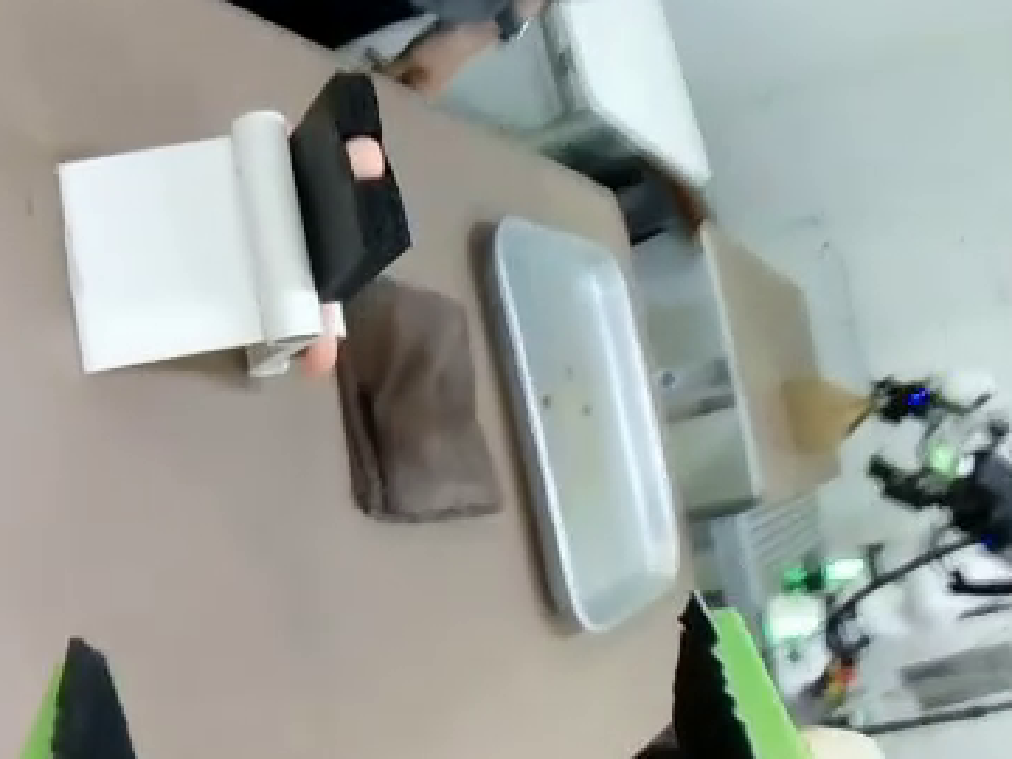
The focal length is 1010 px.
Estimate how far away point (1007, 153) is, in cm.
357.0
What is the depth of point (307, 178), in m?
0.45
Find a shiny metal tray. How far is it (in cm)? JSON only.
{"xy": [563, 313], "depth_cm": 98.0}
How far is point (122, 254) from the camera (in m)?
0.46
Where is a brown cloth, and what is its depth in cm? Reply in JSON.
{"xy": [420, 462], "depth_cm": 65.9}
